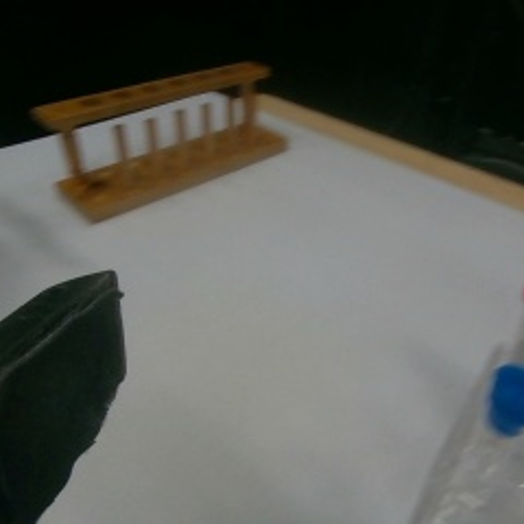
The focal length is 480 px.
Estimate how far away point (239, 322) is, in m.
0.324
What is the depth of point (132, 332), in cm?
31.1
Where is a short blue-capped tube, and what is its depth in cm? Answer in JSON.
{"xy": [518, 389], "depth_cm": 14.4}
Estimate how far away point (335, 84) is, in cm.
161.7
